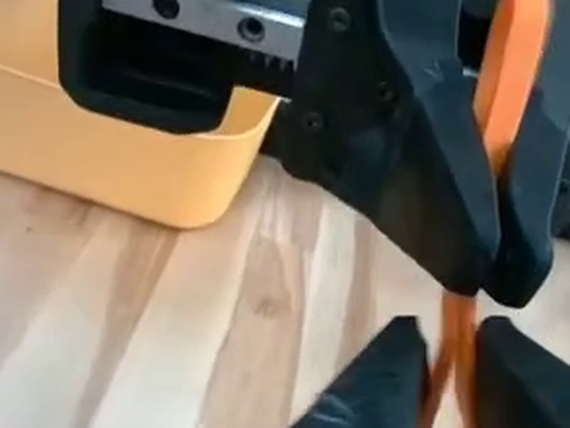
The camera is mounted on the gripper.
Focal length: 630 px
As far as I can tell, the surface at x=306, y=232 is 45.9 centimetres from the camera.
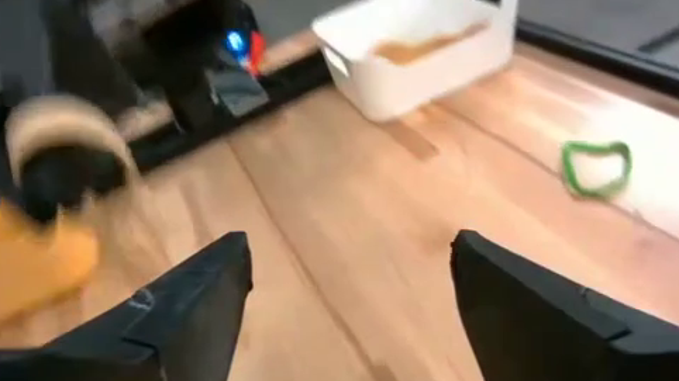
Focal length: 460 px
As far as I can tell, the surface at x=331, y=52 is 49.2 centimetres from the camera.
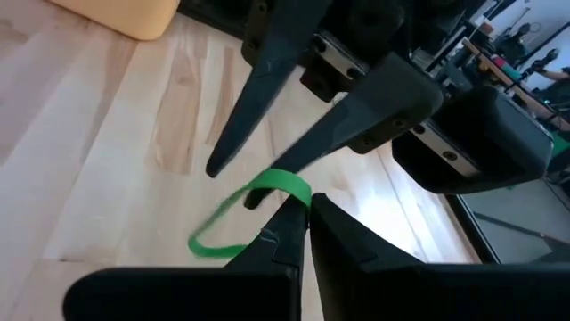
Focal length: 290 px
As far as I can tell, the surface at x=115, y=204 is 23.0 centimetres from the camera.
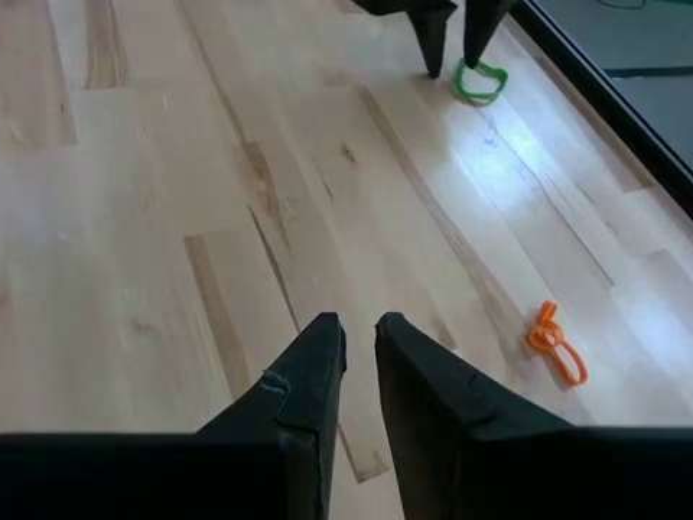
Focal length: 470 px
As far as I can tell, the surface at x=530, y=145 is 40.1 centimetres from the camera.
